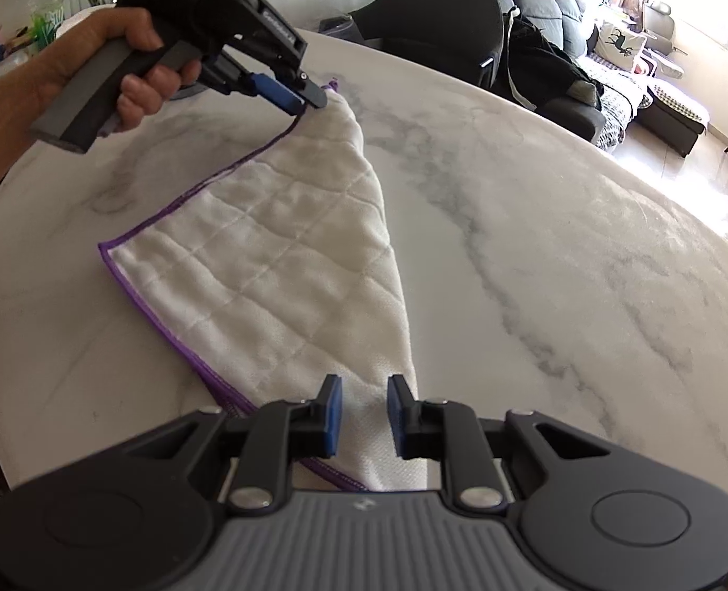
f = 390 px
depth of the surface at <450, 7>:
0.868m
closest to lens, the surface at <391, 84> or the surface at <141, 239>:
the surface at <141, 239>
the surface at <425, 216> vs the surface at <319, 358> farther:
the surface at <425, 216>
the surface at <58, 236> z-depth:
0.239m
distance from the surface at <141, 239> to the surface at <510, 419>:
0.249m
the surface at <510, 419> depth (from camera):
0.084m
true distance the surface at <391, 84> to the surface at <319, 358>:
0.362m
